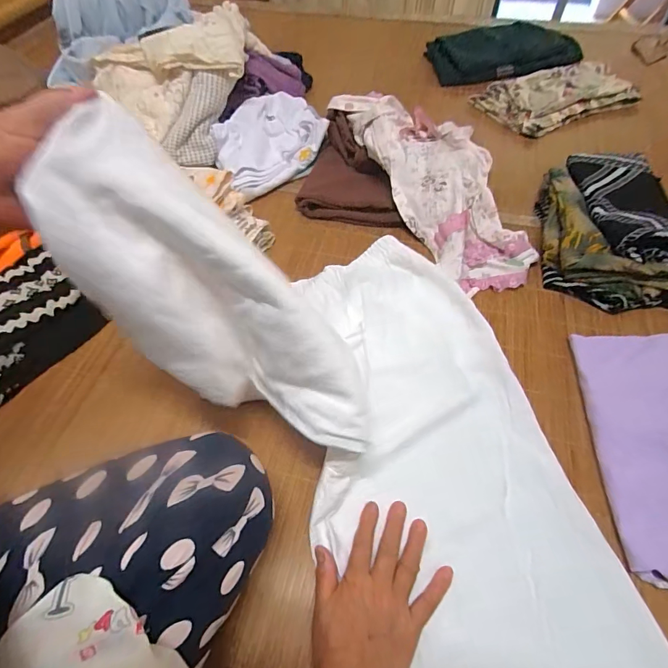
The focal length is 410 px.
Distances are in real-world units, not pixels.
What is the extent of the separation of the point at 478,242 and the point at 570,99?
21.33 inches

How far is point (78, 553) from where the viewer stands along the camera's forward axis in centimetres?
29.9

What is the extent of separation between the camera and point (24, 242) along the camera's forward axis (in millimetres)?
625

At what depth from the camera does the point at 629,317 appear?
59.0 centimetres

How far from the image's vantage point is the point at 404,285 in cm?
61.5

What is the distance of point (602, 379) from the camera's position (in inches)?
20.46

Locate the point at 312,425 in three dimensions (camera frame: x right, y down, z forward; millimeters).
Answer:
(-21, 89, 393)

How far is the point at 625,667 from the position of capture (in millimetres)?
353

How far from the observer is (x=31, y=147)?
0.272 metres

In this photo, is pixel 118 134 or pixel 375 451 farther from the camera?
pixel 375 451

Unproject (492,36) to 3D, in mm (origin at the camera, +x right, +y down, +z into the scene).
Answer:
(425, -799, 1089)

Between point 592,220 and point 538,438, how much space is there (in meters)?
0.365

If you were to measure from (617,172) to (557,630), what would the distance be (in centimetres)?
68.7

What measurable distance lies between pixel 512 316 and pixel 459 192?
0.708ft

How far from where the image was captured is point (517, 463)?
1.507 ft

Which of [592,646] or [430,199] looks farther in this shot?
[430,199]

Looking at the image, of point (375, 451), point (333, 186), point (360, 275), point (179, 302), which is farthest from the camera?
point (333, 186)

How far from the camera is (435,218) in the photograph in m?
0.654

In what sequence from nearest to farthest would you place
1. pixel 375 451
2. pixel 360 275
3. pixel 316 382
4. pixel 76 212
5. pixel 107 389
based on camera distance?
pixel 76 212 < pixel 316 382 < pixel 375 451 < pixel 107 389 < pixel 360 275

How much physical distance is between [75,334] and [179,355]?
318mm

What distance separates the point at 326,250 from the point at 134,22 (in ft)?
3.205

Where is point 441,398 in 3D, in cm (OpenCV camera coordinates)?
(13.7, 8.2, 51.5)

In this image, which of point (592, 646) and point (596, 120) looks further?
point (596, 120)
